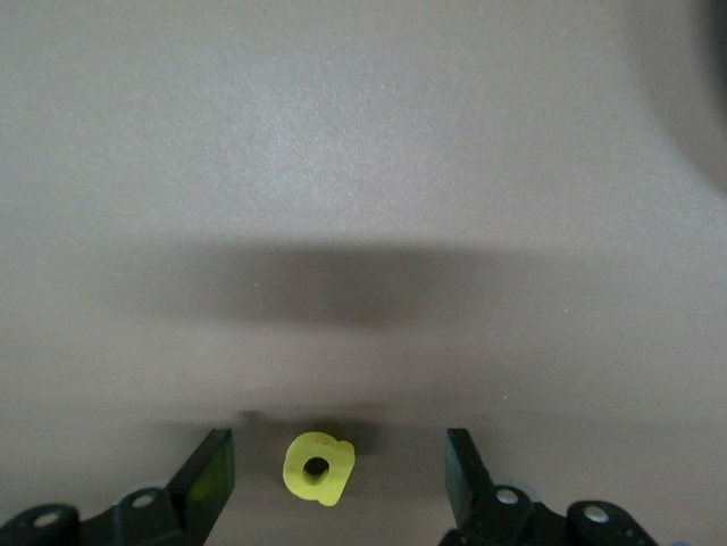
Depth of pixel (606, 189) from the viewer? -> Around 166 millimeters
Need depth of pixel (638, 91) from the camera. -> Around 161 millimeters
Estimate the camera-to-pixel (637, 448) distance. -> Around 184 millimeters
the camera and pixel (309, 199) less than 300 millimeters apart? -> Yep
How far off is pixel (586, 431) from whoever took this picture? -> Around 181 millimeters
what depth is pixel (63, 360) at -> Around 165 millimeters
